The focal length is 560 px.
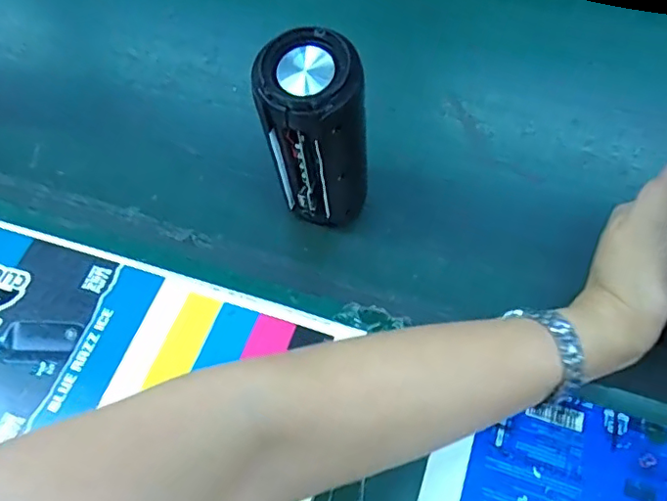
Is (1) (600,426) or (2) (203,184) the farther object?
(2) (203,184)

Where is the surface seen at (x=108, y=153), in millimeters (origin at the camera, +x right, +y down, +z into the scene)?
(-189, -82, 470)

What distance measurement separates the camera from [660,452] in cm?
32.3

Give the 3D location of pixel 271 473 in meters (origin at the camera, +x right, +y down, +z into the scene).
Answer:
(-0.026, 0.095, 0.239)

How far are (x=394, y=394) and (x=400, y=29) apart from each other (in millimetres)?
368

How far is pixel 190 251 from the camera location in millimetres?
421

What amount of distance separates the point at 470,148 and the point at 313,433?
0.952ft

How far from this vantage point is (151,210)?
0.442 meters

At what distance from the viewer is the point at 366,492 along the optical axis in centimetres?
32.1

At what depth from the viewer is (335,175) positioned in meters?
0.361

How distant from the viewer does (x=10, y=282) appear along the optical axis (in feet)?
1.322

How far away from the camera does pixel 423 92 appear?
476mm

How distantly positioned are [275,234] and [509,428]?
211 mm

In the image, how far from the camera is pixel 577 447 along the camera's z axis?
32.8 centimetres

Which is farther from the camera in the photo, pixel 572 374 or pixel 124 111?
pixel 124 111

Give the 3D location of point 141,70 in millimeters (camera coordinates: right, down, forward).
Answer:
(-178, -167, 520)

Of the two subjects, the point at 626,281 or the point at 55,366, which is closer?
the point at 626,281

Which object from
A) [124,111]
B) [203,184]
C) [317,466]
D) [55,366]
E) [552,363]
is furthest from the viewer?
[124,111]

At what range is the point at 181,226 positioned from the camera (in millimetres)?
432

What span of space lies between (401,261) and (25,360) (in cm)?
26.7

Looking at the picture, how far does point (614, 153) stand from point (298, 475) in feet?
1.134

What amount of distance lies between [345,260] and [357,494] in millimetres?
162

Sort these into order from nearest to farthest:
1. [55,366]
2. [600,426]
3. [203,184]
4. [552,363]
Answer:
[552,363], [600,426], [55,366], [203,184]
